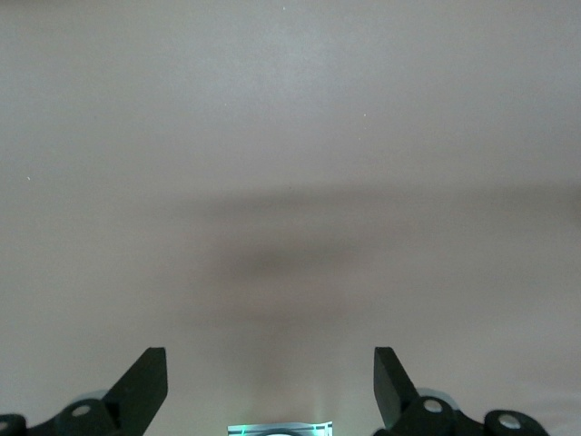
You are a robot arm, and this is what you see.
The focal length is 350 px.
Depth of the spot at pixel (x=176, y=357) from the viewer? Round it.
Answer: I'd say 24 inches.
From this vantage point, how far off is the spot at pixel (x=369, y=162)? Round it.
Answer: About 20 inches from the camera.
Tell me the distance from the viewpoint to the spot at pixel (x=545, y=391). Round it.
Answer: It's roughly 26 inches from the lens.
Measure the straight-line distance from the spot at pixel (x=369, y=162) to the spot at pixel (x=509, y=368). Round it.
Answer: It's about 19 inches.
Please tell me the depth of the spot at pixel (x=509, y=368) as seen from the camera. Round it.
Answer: The depth is 25 inches.
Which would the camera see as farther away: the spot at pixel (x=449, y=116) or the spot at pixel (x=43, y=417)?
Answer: The spot at pixel (x=43, y=417) is the more distant one.
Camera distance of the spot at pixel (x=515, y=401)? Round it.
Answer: I'd estimate 26 inches.
